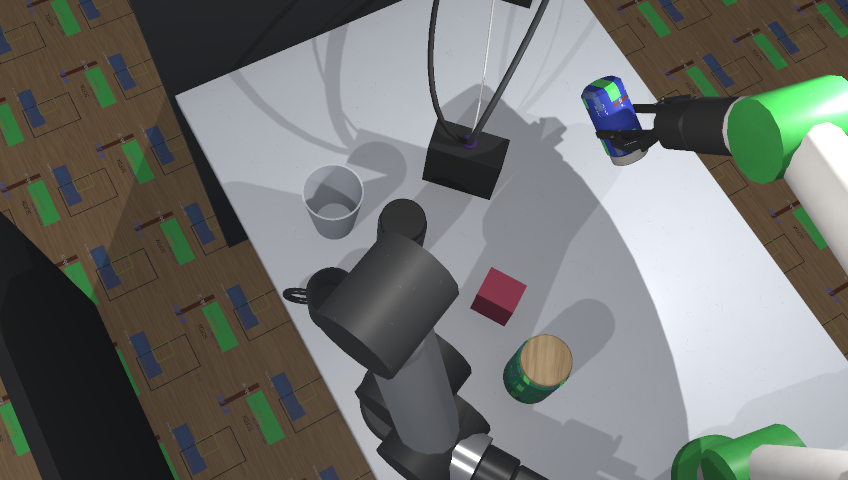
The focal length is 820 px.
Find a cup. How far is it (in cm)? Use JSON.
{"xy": [333, 199], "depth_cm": 131.9}
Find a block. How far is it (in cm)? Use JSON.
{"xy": [498, 296], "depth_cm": 121.9}
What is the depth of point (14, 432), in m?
1.854
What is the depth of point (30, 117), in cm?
213.2
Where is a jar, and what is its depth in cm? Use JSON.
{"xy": [612, 115], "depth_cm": 116.3}
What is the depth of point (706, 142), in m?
1.000
